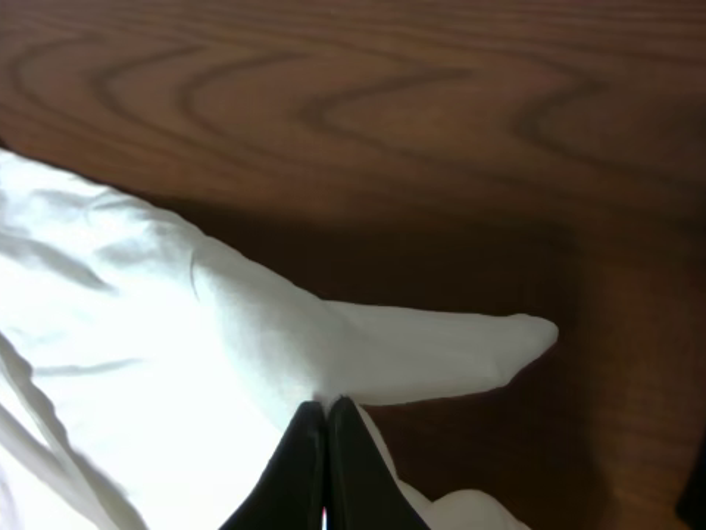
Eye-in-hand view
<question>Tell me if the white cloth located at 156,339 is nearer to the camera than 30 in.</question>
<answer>Yes</answer>
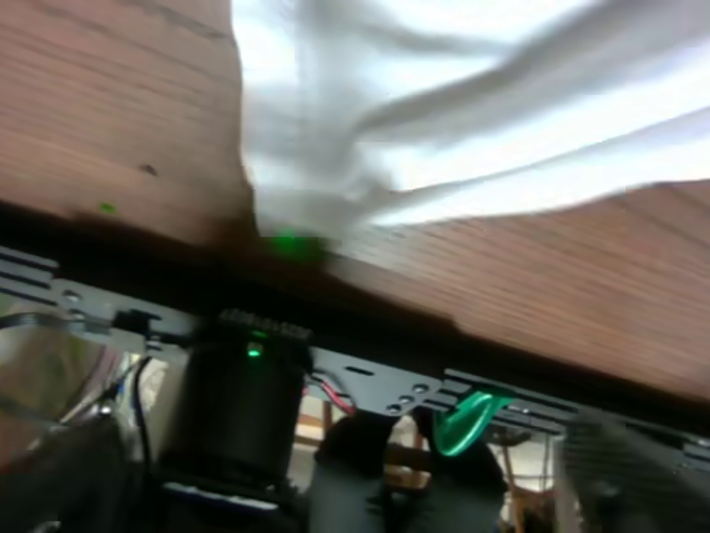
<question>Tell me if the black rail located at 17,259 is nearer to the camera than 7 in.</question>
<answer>No</answer>
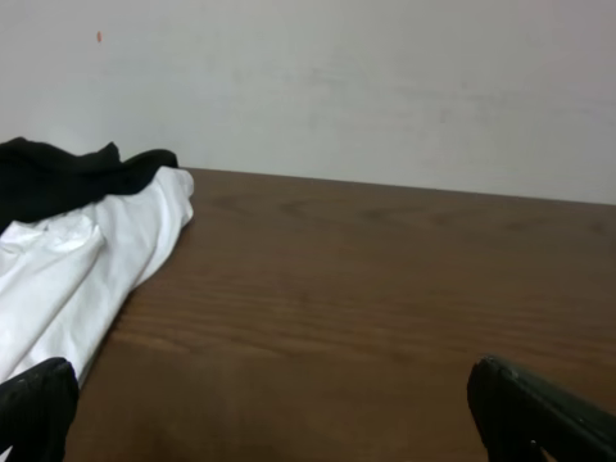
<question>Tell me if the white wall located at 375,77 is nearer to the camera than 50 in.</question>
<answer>Yes</answer>
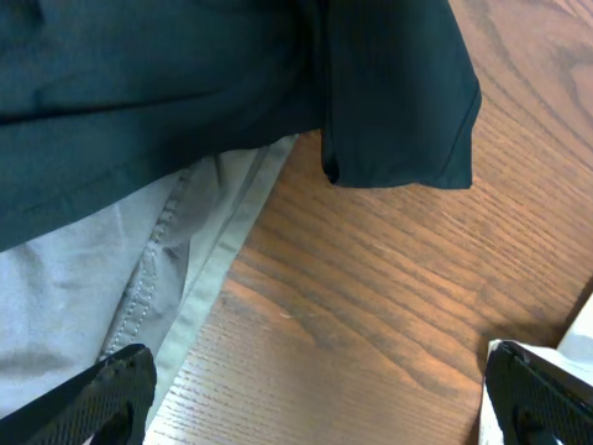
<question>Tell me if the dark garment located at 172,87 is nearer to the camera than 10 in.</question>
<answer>Yes</answer>
